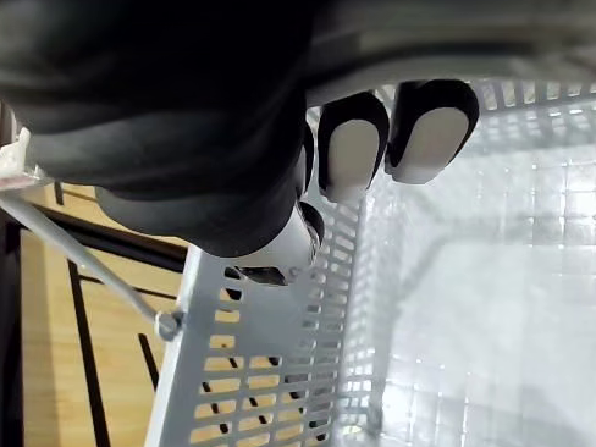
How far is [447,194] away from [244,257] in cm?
27.1

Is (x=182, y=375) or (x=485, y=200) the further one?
(x=485, y=200)

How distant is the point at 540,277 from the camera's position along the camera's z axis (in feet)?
0.92

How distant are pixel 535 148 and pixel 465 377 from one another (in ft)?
0.62

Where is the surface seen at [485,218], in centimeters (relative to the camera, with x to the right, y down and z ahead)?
(15.4, -0.4, 31.5)

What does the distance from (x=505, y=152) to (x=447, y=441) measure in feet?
0.77

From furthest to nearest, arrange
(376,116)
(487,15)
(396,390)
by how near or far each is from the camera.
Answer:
1. (396,390)
2. (376,116)
3. (487,15)

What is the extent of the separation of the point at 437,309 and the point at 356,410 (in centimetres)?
11.3

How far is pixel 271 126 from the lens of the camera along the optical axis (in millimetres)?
67

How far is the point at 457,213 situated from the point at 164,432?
280 millimetres

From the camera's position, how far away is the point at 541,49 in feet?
0.22

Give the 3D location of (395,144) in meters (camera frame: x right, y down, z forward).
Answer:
(0.028, -0.022, 0.108)

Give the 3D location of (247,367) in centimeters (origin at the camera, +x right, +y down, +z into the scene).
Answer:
(-3.7, 10.3, 26.0)

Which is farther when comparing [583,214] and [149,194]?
[583,214]

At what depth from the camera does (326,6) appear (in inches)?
2.45

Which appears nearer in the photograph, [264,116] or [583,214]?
[264,116]

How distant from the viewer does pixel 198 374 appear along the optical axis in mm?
232

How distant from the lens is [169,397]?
21.4 centimetres

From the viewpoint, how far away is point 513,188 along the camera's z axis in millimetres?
310

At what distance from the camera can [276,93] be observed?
0.06m

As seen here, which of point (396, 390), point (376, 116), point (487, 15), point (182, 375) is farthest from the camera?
point (396, 390)

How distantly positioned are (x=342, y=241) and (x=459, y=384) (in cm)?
15.0

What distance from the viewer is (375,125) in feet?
0.32
